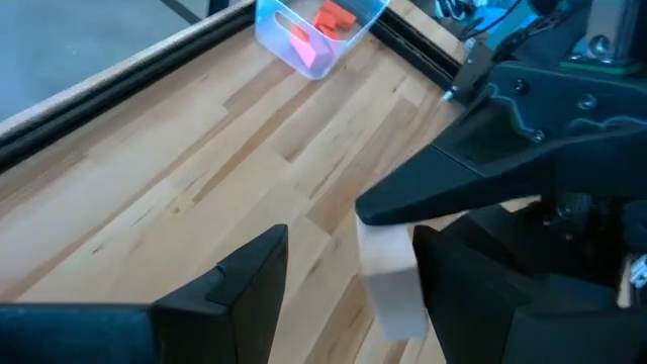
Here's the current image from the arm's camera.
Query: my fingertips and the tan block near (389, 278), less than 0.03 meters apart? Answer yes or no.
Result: Yes.
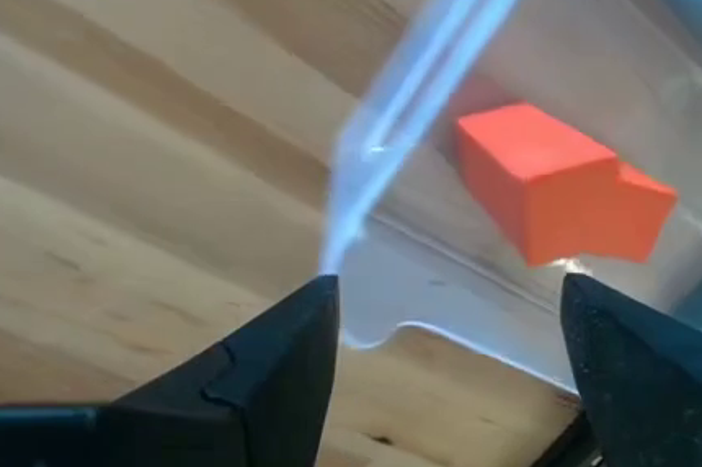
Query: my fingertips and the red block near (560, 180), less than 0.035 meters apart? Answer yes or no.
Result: No.
